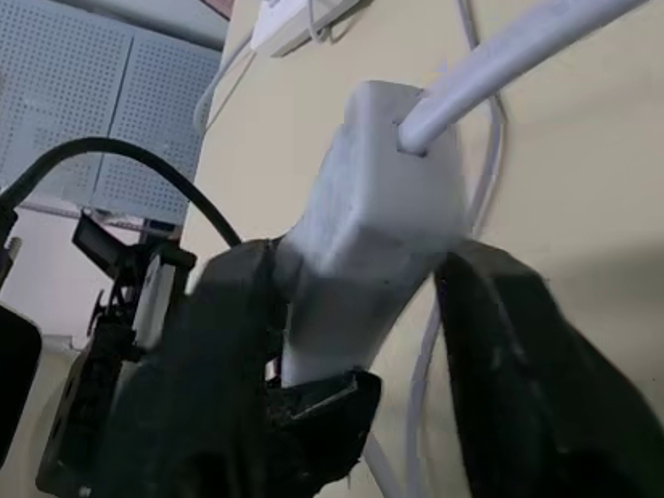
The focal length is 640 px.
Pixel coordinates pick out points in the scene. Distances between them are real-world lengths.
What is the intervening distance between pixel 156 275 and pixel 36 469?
0.198ft

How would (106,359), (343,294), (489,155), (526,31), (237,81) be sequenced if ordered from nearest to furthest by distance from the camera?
1. (526,31)
2. (343,294)
3. (106,359)
4. (489,155)
5. (237,81)

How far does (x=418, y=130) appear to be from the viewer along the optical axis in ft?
0.26

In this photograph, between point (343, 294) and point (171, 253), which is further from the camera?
point (171, 253)

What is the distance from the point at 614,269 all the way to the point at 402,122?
119 millimetres

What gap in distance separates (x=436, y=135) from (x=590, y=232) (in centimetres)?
12.5

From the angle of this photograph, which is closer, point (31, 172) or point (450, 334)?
point (450, 334)

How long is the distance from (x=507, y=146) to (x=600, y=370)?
171 mm

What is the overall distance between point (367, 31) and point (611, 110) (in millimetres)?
205

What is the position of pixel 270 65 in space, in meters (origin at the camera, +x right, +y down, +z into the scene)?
(-0.054, -0.162, 0.545)

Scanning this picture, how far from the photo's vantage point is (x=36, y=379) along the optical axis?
0.17 metres

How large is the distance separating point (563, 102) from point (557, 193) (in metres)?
0.03

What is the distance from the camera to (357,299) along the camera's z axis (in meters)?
0.09

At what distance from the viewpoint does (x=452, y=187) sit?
0.08 m

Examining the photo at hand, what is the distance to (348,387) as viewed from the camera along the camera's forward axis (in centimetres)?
11.3

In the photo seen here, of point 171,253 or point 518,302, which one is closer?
point 518,302

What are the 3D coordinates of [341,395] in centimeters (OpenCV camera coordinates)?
(0.2, 2.6, 11.4)

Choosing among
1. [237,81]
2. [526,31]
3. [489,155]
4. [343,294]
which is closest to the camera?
[526,31]

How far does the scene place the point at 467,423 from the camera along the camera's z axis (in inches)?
3.14

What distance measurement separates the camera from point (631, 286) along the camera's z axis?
0.572ft

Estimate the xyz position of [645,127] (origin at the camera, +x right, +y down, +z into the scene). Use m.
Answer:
(0.088, -0.034, 0.181)

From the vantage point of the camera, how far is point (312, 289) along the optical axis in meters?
0.09

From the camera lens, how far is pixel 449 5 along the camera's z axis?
28.6 centimetres
